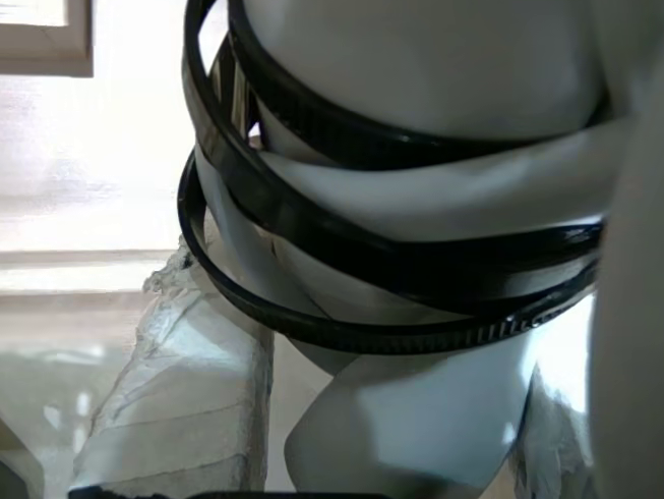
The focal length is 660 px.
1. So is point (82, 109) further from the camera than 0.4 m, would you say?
Yes.
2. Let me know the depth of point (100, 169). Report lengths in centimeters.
Estimated at 51.5 cm.
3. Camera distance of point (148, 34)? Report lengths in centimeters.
That's 51.7 cm.
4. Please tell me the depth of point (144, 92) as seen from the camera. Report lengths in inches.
Depth: 20.5 in.
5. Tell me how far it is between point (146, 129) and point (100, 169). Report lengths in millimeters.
I'd say 49 mm.
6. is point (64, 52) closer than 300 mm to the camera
No.
